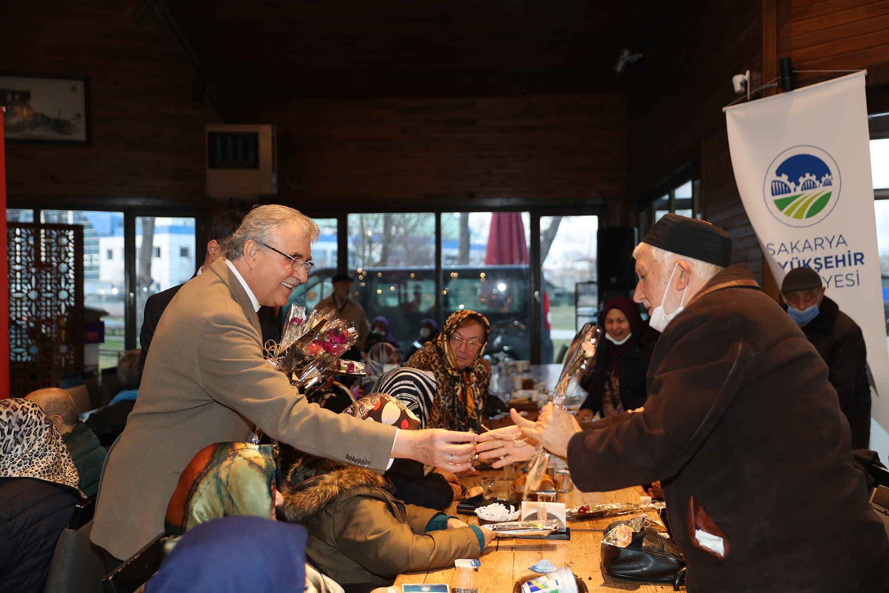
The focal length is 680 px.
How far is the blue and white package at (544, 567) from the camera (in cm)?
193.0
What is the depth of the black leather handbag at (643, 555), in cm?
194.5
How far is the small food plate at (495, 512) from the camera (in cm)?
254.3
